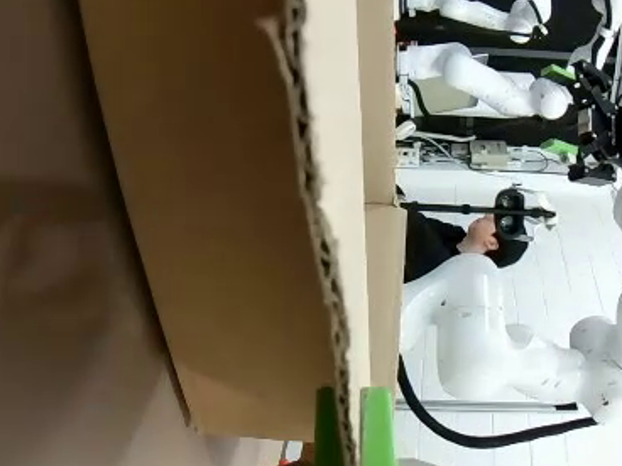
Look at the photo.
how far away is point <524, 306> from the camera in this shot
Report lengths in cm.
406
Find the difference in distance from the camera, point <431, 189> versus point <129, 362>. Report lengths in cm.
473
Nearer to camera: point <526, 281>, or point <9, 164>?
point <9, 164>
